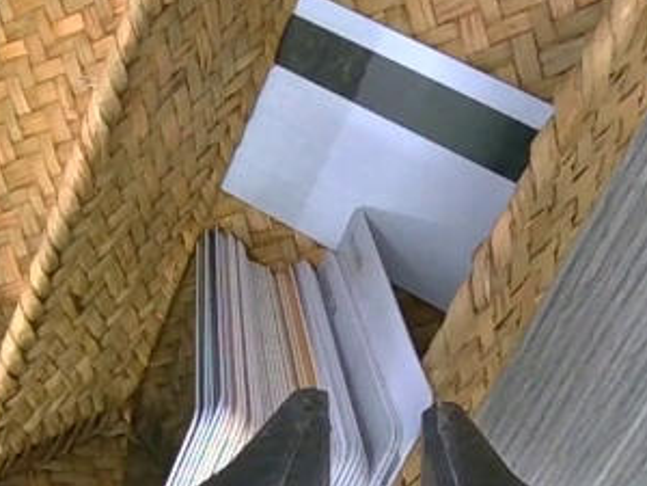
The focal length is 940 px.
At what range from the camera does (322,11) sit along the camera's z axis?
22.4cm

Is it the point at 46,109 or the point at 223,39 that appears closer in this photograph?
the point at 223,39

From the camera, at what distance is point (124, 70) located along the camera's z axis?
182mm

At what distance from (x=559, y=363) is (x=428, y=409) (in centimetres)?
7.9

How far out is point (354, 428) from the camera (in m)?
0.164

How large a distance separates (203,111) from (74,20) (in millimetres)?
62

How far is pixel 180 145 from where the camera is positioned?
8.47 inches

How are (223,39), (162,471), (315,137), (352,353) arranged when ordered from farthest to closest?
(162,471)
(315,137)
(223,39)
(352,353)

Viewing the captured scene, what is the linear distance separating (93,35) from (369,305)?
11.6 cm

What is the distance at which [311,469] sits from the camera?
0.126 metres

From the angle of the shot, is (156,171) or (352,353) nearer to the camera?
(352,353)

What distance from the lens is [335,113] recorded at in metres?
0.227

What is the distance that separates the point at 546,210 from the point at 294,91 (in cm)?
8.7

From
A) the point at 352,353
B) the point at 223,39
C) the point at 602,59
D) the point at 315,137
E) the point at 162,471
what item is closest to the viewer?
the point at 602,59

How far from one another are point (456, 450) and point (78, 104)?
17.8cm

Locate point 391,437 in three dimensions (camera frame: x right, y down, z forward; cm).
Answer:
(1.2, 3.3, 15.6)

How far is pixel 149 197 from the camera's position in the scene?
0.710 ft

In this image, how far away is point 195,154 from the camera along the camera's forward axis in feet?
0.735

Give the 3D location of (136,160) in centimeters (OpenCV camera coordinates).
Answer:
(-3.9, -1.7, 20.3)

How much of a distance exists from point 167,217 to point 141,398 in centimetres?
5.9

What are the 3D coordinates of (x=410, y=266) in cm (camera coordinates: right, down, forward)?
(2.1, 0.6, 22.5)

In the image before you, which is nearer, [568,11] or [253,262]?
[568,11]

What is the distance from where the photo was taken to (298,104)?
23.0cm
